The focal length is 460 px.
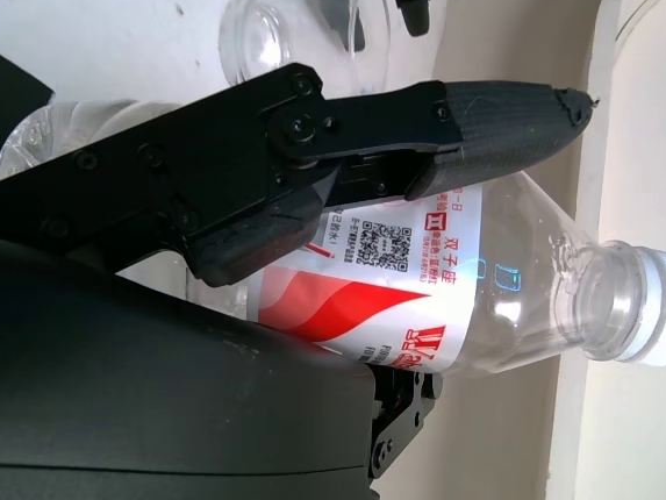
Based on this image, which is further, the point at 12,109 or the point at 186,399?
the point at 12,109

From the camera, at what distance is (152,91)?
231mm

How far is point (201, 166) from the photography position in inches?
2.95

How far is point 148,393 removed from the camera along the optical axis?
5.9 centimetres

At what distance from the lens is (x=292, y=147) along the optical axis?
7.7 centimetres

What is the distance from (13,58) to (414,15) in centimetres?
33.6

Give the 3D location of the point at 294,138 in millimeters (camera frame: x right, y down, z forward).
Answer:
(-6, -19, 77)

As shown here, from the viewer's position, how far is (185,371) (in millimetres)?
63

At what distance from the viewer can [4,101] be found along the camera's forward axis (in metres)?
0.17

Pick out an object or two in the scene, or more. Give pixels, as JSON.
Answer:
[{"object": "cup", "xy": [301, 22]}, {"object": "bottle", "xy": [428, 285]}]

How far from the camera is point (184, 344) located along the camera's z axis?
0.06 metres

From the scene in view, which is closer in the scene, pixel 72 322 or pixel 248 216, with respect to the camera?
pixel 72 322

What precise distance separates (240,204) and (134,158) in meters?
0.02

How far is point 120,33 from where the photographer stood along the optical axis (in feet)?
0.69

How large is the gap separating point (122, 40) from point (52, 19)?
0.114ft

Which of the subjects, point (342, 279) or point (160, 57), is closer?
point (342, 279)

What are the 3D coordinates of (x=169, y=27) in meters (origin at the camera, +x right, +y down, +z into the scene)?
(-0.085, -0.116, 0.239)
